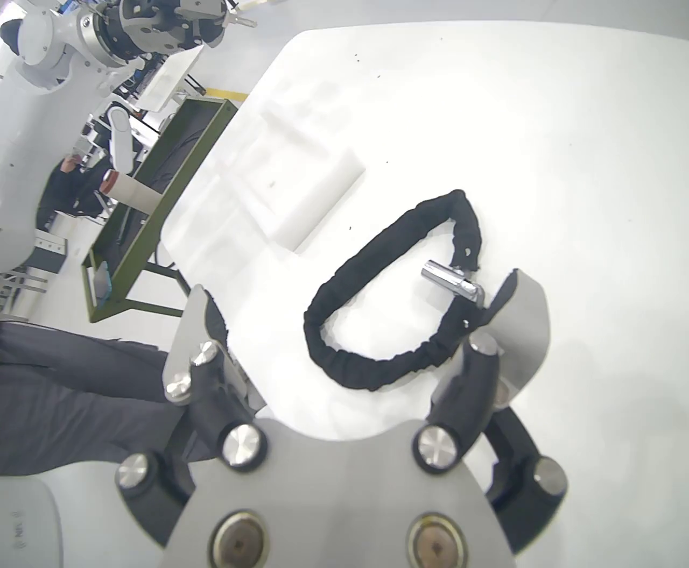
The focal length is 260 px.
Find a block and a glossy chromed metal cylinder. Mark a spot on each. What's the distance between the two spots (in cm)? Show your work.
Block: pixel (317, 183), depth: about 32.7 cm
Glossy chromed metal cylinder: pixel (449, 279), depth: about 22.2 cm
Gap in the image plane: about 17.4 cm
Depth gap = 32.7 - 22.2 = 10.5 cm
Total distance = sqrt(gap in the image plane^2 + depth gap^2) = sqrt(17.4^2 + 10.5^2) = 20.3 cm
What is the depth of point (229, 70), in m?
2.805
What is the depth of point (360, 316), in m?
0.293
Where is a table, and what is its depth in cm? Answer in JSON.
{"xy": [483, 135], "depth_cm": 28.7}
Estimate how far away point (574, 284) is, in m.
0.208
